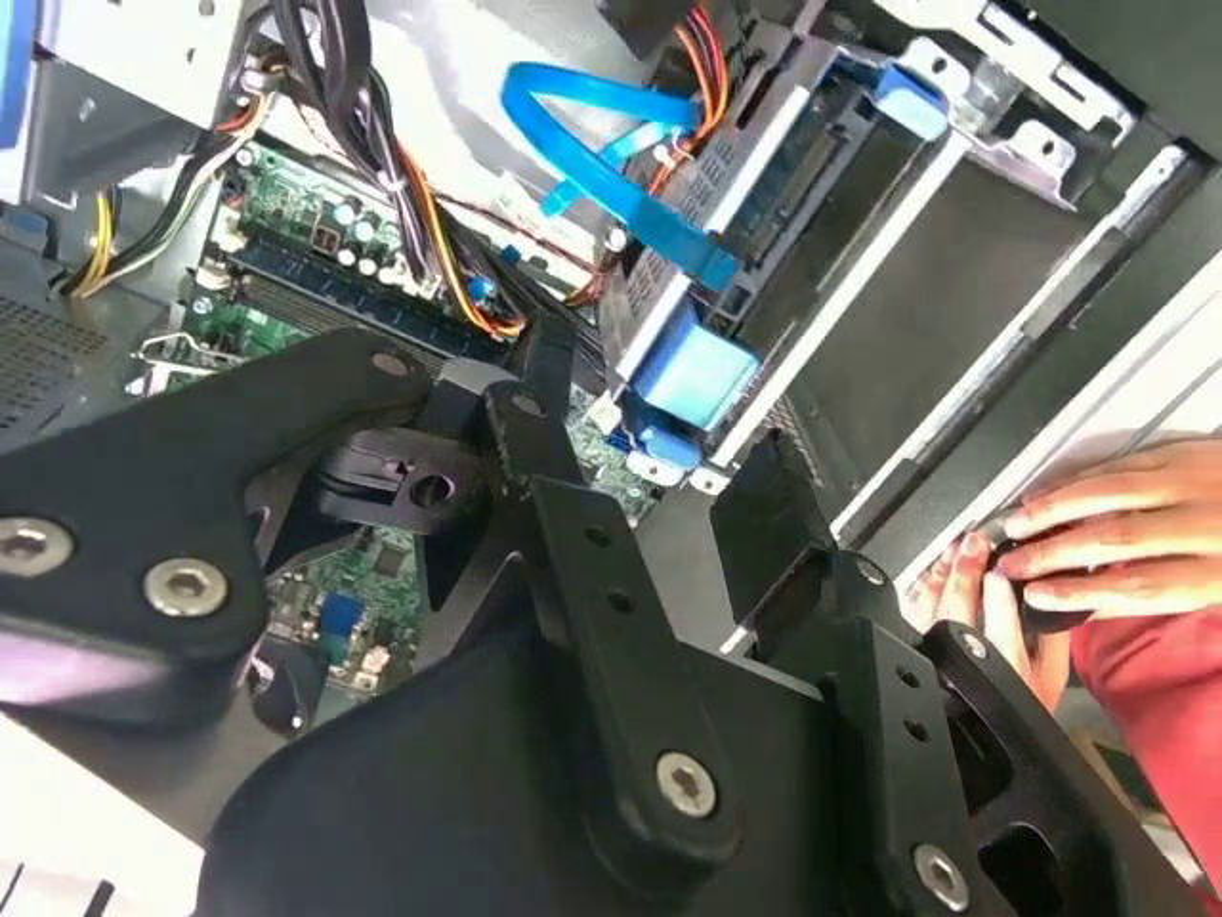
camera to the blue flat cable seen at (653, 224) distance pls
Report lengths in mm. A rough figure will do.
156mm

